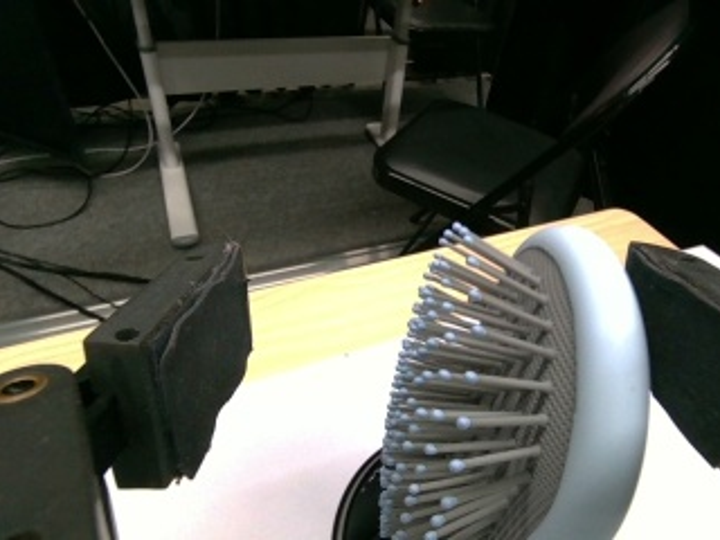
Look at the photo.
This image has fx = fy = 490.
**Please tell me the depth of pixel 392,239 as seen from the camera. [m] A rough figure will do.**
about 1.43 m

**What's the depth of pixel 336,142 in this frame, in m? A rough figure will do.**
about 1.79 m

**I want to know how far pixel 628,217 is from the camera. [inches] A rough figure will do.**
about 21 in

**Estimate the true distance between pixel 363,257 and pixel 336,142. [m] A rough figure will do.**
about 0.61 m

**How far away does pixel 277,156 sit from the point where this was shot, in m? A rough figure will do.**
about 1.70 m

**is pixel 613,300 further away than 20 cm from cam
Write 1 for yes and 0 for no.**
0

